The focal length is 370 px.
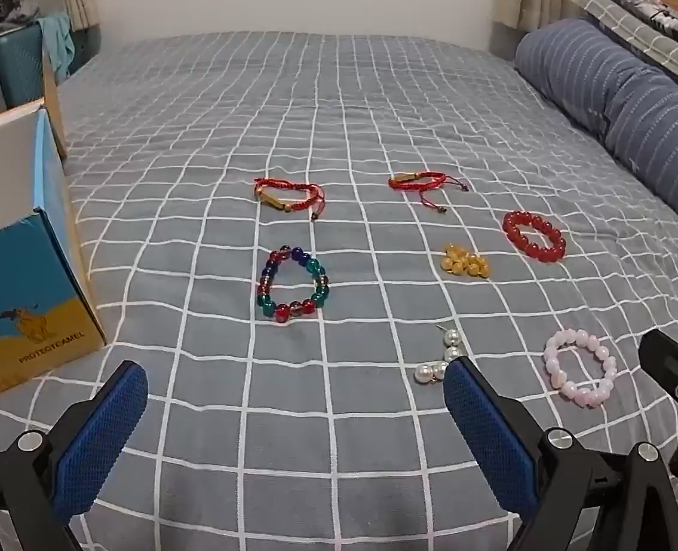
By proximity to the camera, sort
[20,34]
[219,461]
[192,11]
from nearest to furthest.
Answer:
[219,461], [20,34], [192,11]

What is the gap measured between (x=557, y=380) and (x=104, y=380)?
0.970 feet

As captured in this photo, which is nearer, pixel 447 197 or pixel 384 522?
pixel 384 522

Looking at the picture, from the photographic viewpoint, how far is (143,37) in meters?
0.971

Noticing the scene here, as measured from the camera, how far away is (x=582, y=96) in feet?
2.261

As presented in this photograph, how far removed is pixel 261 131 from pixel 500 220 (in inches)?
13.76

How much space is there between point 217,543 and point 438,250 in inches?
10.78

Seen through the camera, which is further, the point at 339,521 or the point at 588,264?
the point at 588,264

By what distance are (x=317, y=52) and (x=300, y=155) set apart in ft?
2.208

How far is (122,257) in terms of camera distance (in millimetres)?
270

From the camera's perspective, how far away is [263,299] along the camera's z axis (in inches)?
10.15

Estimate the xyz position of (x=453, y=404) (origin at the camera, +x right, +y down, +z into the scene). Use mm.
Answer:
(37, 41, 108)

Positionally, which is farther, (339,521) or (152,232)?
(152,232)

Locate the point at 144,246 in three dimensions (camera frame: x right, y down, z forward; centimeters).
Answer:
(-16.5, -2.4, 28.2)

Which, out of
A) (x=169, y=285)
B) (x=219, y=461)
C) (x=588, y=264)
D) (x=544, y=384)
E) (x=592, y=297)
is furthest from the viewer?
(x=588, y=264)

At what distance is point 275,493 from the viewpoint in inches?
6.32

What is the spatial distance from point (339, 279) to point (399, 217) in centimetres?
10.1

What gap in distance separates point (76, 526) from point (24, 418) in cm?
8.1

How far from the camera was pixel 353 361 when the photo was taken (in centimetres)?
22.7

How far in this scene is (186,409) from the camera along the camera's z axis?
0.613 ft

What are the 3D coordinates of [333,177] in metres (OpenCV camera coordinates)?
(-0.005, -0.107, 0.393)

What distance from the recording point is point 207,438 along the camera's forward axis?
0.177 meters

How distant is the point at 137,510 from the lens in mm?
140
